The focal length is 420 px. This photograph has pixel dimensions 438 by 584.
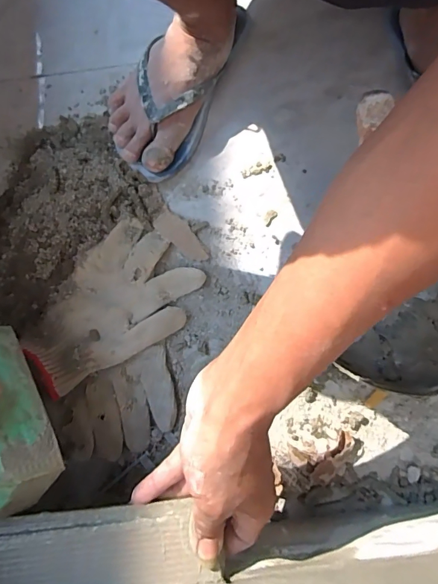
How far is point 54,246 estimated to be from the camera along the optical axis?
417 millimetres

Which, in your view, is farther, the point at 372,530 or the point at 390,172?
the point at 372,530

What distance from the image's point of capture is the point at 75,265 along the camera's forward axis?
426 mm

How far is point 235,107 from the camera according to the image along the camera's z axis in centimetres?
48.1

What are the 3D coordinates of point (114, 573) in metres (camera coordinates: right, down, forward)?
(-0.071, 0.189, 0.298)

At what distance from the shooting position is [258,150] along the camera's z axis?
470 mm

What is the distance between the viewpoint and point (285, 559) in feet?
1.049

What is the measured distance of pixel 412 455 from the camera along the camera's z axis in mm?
411

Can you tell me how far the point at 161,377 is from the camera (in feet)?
1.349

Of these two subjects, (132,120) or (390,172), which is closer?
(390,172)

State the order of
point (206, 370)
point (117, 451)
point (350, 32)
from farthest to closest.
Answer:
point (350, 32) → point (117, 451) → point (206, 370)

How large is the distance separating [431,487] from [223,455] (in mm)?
253

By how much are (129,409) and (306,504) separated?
18.5cm

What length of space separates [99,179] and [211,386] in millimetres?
271

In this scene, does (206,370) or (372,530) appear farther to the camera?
(372,530)

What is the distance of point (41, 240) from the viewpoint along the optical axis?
412mm

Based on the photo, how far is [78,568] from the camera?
0.979ft

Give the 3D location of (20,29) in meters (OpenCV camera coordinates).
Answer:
(-0.259, -0.342, 0.506)

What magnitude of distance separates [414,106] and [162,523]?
303 millimetres

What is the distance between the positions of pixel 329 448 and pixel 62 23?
58.9 cm

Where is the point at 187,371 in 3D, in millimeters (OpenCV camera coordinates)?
(-32, 79, 425)

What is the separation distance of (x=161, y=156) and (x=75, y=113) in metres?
0.134

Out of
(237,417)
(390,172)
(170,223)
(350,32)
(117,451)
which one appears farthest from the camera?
(350,32)
